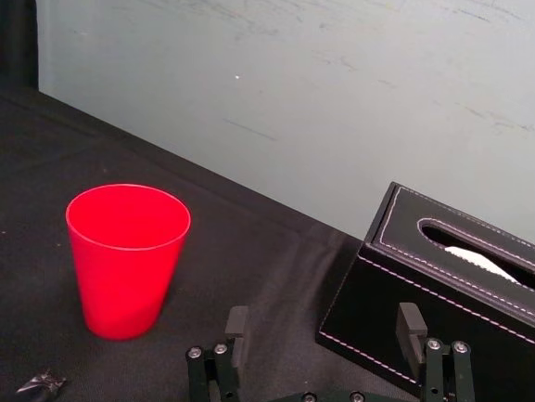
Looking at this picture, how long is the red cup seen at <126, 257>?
My estimate is 9.4 cm.
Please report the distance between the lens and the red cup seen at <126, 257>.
It's 18.1 cm away.
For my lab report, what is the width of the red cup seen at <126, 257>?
My estimate is 5.6 cm.
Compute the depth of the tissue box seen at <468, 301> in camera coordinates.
Close to 21.9 cm.
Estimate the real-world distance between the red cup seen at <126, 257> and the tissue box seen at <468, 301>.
Somewhere around 19.4 cm.
